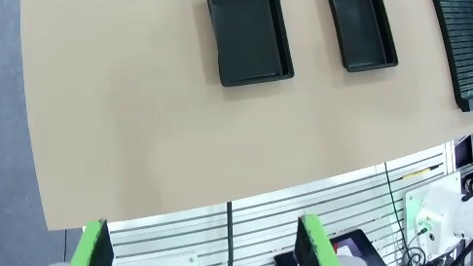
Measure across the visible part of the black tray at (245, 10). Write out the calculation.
Real size: about 12.8 cm
Opposite edges: (216, 37), (283, 26)
Size in the image = sqrt((283 - 216)^2 + (37 - 26)^2) = 68 px
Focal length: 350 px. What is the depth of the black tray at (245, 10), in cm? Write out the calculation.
Distance from the camera = focal length * real size / size in the image = 350 * 12.8 / 68 = 65.9 cm
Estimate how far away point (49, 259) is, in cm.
136.9
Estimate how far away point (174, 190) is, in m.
0.607
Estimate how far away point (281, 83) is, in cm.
65.0
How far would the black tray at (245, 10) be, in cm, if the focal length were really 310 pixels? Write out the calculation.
Distance from the camera = focal length * real size / size in the image = 310 * 12.8 / 68 = 58.4 cm
